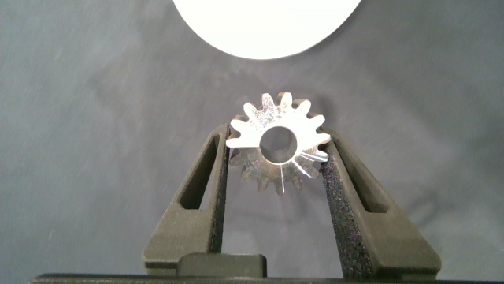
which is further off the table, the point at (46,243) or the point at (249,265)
It's the point at (249,265).
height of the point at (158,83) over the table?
Its height is 0.0 centimetres.
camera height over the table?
It's 19.0 centimetres up.
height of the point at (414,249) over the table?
It's 12.4 centimetres up.
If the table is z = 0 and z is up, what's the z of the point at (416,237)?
Its height is 12.0 centimetres.
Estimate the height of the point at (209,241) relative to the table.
Its height is 12.6 centimetres.
